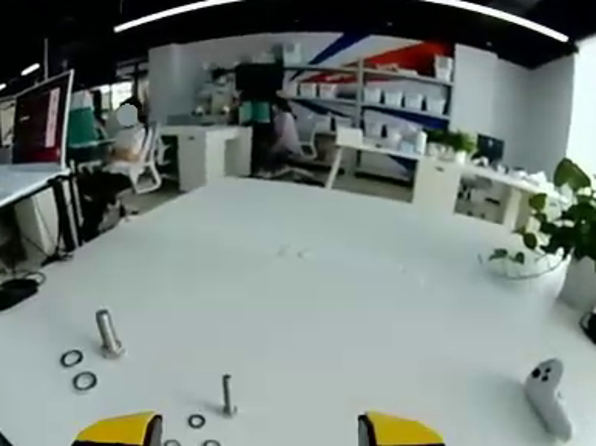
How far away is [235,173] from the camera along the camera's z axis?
4.310m

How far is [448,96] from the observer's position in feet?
16.250

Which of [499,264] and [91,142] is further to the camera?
[91,142]

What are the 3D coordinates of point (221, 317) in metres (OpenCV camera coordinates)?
(-0.112, 0.139, 0.460)

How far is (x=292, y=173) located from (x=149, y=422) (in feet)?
15.281

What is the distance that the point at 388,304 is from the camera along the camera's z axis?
532 millimetres

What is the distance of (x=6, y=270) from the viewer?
5.342 ft

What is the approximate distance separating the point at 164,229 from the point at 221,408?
22.12 inches

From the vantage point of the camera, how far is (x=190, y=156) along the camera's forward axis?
11.879 feet

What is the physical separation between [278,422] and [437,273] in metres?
0.499

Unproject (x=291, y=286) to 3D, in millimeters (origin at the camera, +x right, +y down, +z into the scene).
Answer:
(-11, 110, 562)

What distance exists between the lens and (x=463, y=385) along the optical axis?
360mm

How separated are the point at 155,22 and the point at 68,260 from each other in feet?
20.169

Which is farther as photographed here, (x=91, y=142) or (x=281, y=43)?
(x=281, y=43)

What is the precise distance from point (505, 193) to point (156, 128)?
3.778m

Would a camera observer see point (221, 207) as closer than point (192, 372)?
No

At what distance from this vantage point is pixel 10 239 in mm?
1942

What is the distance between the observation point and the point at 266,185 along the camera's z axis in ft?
4.034

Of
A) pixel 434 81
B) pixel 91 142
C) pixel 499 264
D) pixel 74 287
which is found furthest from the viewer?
pixel 434 81

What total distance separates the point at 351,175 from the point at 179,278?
16.335 ft

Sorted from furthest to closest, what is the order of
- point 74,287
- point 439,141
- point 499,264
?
point 439,141 > point 499,264 > point 74,287

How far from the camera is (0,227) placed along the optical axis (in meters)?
1.894

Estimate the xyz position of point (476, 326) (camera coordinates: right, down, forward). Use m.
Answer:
(0.317, 0.163, 0.488)
